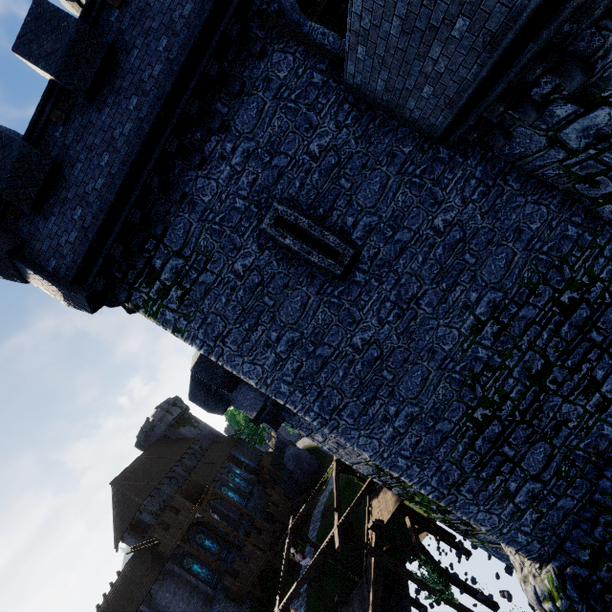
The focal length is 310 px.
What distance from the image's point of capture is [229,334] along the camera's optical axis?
8094mm

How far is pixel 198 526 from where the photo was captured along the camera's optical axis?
3241 centimetres

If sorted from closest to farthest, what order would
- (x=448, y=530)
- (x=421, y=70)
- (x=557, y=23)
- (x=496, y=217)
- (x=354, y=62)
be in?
(x=557, y=23) < (x=421, y=70) < (x=354, y=62) < (x=496, y=217) < (x=448, y=530)

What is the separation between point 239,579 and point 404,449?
32.3 m

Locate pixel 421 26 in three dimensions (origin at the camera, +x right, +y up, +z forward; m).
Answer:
(1.79, 4.35, 4.75)

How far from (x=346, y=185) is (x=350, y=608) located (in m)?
25.8

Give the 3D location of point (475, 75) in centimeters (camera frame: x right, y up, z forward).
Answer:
(277, 377, 499)

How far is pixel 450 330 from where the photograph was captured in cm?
764

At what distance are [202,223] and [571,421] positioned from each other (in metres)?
10.5

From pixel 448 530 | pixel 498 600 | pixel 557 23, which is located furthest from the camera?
pixel 448 530

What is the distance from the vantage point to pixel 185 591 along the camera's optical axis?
29.0 m

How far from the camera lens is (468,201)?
290 inches

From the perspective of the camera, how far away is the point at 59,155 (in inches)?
298

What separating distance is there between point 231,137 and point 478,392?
29.3 feet

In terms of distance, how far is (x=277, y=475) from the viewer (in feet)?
151

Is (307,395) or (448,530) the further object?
(448,530)

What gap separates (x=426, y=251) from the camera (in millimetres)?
7531

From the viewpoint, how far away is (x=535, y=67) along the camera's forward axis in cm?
450

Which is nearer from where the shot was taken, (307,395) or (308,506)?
(307,395)

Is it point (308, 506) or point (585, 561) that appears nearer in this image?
point (585, 561)

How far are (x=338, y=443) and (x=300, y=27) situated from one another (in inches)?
552

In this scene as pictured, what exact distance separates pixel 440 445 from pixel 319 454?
51.7 meters

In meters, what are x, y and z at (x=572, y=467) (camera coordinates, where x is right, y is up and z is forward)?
(6.68, -4.04, 7.68)
